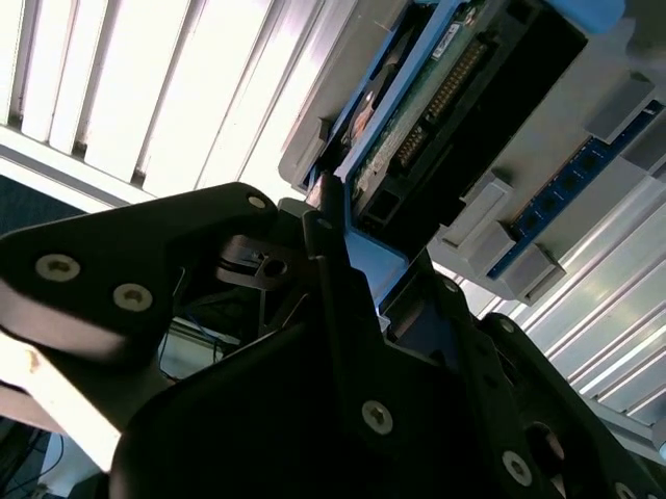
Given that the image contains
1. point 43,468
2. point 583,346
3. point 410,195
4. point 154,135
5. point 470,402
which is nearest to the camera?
point 470,402

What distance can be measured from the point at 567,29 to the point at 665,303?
31.5cm

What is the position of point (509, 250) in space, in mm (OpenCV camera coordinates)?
(115, 2, 267)

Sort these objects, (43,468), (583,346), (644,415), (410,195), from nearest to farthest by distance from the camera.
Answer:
(410,195) → (583,346) → (644,415) → (43,468)

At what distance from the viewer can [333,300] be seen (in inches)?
3.43

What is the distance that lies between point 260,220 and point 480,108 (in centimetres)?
6.8

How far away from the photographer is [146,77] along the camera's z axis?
243 mm

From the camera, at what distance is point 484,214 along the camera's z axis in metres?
0.267

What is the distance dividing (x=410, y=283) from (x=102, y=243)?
0.093 metres

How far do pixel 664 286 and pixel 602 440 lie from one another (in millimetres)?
295

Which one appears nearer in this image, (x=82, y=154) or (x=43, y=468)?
(x=82, y=154)

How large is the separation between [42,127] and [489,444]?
305 mm

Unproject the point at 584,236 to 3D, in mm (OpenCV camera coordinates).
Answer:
(176, -7, 286)

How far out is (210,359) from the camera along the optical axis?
1290 mm

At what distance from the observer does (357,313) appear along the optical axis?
0.291 ft

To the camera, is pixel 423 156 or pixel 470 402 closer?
pixel 470 402

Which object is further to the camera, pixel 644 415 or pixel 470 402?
pixel 644 415

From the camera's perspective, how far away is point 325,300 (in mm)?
87

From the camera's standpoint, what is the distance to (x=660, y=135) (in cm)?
23.9

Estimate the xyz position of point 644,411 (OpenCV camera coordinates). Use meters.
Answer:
(0.299, 0.158, 0.390)

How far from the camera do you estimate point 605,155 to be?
0.764 ft

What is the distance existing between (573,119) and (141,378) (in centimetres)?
26.7

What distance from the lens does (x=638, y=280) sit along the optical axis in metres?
0.312
